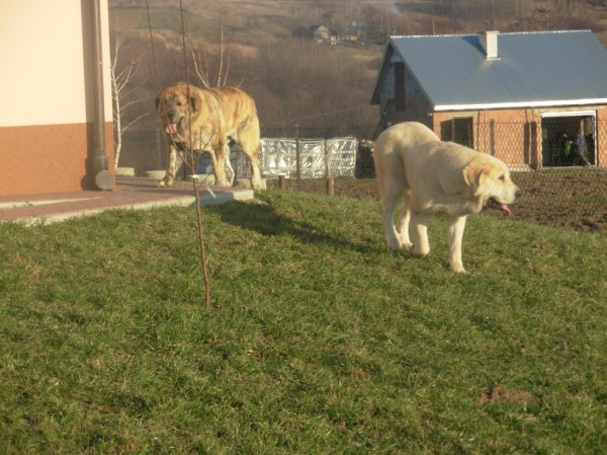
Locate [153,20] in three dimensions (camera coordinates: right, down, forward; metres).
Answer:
(-11.51, -15.81, 68.94)

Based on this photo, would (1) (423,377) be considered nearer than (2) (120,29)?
Yes

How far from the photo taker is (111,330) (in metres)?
6.04

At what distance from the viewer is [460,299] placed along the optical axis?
24.1 feet

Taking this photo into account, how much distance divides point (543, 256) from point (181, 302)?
3.94m

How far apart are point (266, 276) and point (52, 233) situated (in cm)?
207

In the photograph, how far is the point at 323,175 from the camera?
102 feet

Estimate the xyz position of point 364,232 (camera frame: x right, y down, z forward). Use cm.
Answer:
(63, 5, 921)

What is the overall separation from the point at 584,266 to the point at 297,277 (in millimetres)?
3046

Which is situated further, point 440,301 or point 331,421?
point 440,301

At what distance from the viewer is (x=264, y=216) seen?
9.37 metres

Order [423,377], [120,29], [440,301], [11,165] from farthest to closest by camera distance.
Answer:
[120,29], [11,165], [440,301], [423,377]

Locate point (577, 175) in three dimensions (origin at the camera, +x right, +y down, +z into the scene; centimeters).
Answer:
(767, -145, 2522)

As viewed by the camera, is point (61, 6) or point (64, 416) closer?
point (64, 416)

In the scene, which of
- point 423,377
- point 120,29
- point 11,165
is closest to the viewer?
point 423,377

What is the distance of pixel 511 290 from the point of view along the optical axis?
7.70m

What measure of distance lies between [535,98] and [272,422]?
101 ft

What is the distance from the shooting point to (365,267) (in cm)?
794

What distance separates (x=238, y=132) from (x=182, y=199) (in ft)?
10.6

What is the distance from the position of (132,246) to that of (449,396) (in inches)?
134

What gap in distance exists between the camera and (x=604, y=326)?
7098 millimetres

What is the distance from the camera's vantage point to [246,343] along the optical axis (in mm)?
6039

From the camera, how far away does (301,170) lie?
30.5 m
